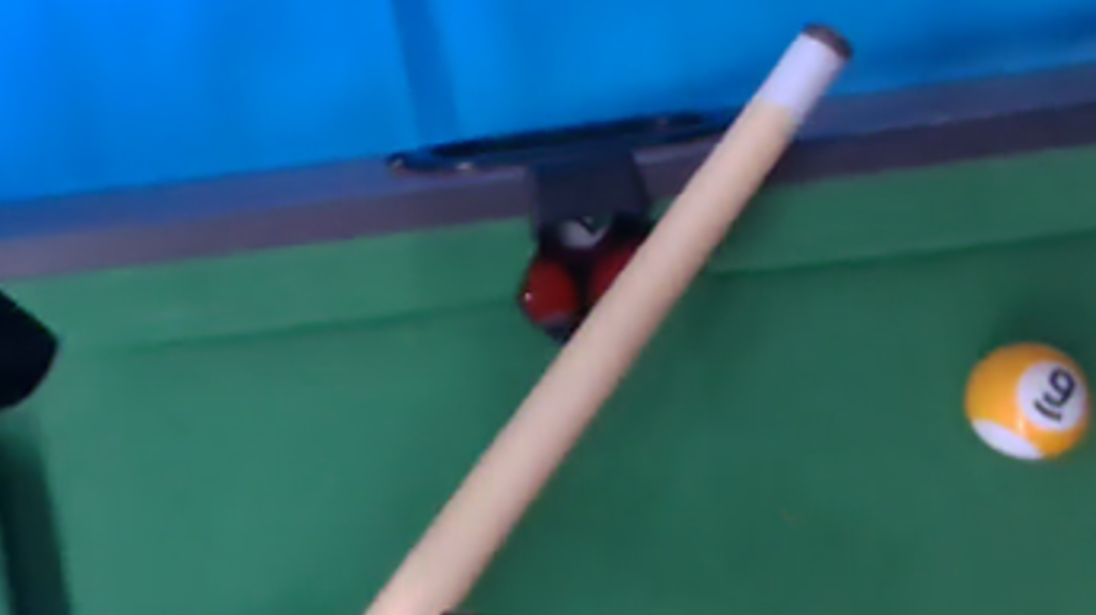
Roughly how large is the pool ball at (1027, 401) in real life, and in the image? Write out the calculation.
True size ≈ 2.5 cm
Edge pixels: (1027, 342), (1027, 457)
Apparent size = 457 - 342 = 115 px
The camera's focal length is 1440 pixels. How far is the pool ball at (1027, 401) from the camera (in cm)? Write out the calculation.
Distance = focal length · true size / apparent size = 1440 · 2.5 / 115 = 31.3 cm
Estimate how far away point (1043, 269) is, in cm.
33.1
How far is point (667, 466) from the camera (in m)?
0.343
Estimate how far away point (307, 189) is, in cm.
34.1
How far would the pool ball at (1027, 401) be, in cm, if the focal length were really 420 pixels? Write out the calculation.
Distance = focal length · true size / apparent size = 420 · 2.5 / 115 = 9.1 cm
